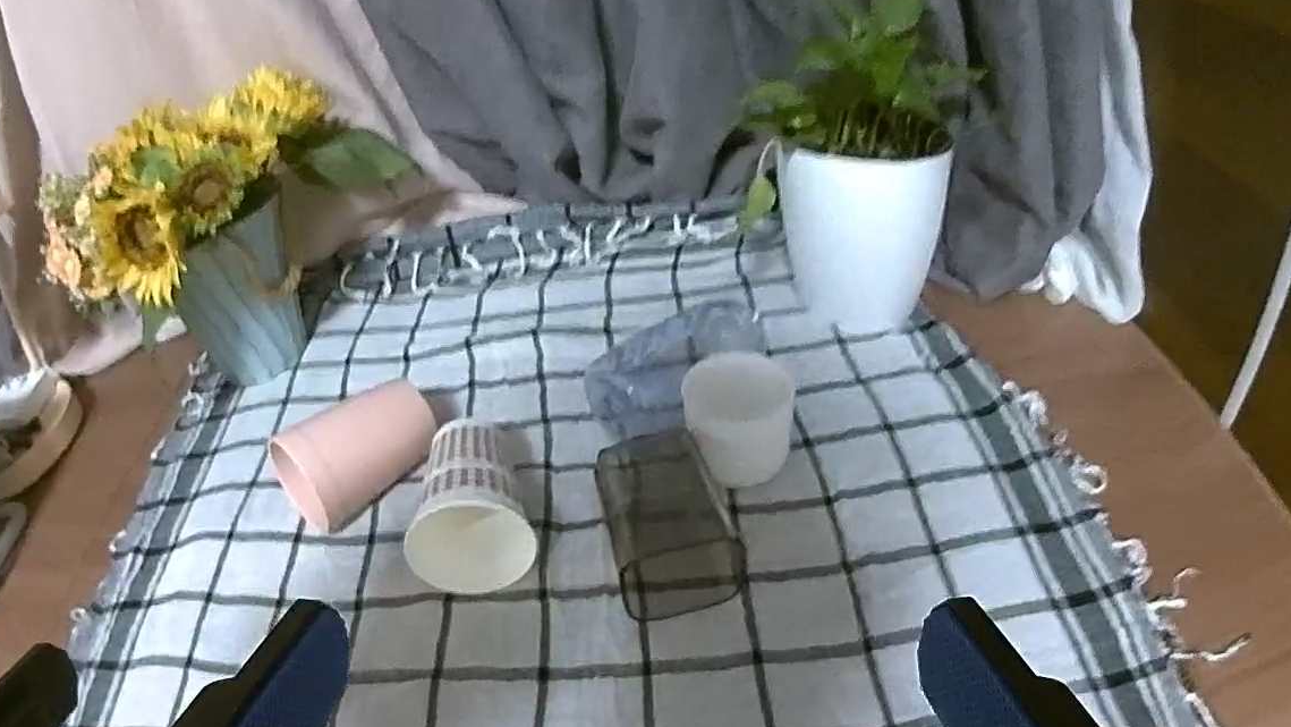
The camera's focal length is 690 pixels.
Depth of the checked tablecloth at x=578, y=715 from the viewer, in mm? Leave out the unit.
318
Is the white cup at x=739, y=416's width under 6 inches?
yes
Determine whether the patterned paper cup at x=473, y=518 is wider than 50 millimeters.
yes
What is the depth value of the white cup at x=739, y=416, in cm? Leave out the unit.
39.4
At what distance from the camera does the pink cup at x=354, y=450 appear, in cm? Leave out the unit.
41.9
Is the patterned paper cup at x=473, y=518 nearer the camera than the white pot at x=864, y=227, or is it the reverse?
patterned paper cup
